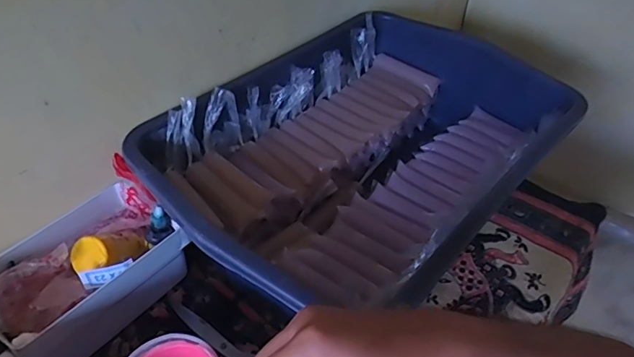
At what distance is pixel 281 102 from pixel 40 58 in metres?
0.302

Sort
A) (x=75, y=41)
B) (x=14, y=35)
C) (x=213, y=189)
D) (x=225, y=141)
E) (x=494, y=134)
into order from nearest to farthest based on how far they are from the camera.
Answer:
(x=14, y=35)
(x=75, y=41)
(x=213, y=189)
(x=225, y=141)
(x=494, y=134)

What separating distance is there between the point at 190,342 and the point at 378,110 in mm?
434

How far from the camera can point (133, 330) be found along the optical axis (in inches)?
20.11

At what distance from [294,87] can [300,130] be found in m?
0.059

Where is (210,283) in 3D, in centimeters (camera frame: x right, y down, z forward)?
(-12.6, 12.5, 55.6)

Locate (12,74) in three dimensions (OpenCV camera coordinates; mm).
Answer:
(-271, -92, 430)

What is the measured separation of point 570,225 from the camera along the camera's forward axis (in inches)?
24.46

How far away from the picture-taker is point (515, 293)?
1.807 ft

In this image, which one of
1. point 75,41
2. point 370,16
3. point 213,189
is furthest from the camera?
point 370,16

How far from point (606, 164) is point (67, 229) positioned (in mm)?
994

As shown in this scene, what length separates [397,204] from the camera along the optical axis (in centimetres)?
56.9

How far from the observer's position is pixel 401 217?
0.551 metres

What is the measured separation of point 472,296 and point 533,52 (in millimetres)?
766

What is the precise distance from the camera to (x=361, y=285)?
0.473 meters

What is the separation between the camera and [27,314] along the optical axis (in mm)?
455

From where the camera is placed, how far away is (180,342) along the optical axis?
0.405 meters

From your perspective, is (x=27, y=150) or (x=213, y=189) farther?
(x=213, y=189)

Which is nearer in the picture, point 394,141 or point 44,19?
point 44,19

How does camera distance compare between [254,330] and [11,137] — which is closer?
[11,137]

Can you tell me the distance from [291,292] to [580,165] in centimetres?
87.6

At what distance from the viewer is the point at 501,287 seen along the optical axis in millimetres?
556

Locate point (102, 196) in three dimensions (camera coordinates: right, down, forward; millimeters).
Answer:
(-250, 21, 553)
